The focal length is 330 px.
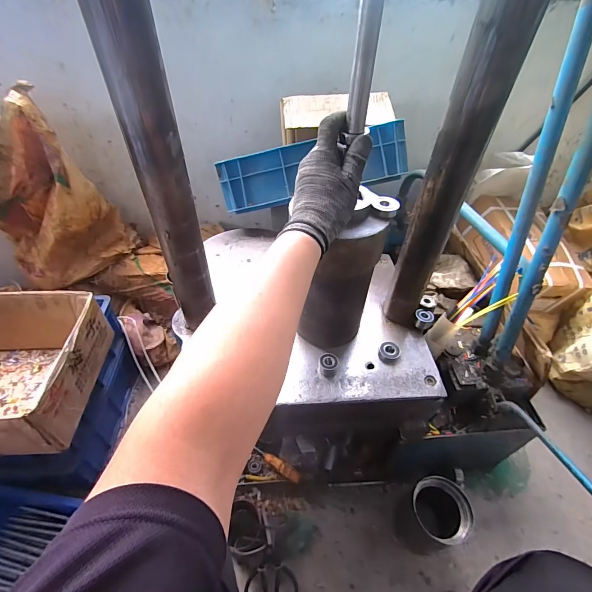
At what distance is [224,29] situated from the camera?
0.822 m

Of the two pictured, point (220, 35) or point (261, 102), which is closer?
point (220, 35)

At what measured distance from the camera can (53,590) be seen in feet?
0.500

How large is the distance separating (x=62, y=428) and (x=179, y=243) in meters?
0.426

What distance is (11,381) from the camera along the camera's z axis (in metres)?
0.720

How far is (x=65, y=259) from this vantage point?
0.986 m

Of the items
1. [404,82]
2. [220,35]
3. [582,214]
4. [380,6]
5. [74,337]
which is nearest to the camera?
[380,6]

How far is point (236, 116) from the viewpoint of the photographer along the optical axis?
3.165 ft

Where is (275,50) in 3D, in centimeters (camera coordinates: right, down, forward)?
(-5.4, -63.0, 84.9)

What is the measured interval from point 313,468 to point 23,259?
106.1 centimetres

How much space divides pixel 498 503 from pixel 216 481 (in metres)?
0.955

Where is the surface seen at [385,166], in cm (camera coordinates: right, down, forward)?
(20.4, -29.5, 75.4)

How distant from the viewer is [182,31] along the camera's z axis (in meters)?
0.820

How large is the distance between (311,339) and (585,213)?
1040 mm

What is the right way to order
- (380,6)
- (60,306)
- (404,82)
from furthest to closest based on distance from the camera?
1. (404,82)
2. (60,306)
3. (380,6)

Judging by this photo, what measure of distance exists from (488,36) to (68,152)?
1106 mm

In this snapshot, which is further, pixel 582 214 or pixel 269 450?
pixel 582 214

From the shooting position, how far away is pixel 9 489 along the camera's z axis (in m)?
0.806

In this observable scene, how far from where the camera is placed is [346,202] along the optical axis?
384 mm

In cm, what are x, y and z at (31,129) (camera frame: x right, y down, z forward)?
(-64.4, -40.5, 80.5)

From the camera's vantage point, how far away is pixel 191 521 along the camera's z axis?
186 millimetres

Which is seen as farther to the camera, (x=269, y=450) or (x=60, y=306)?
(x=269, y=450)

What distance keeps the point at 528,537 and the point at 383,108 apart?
42.89 inches
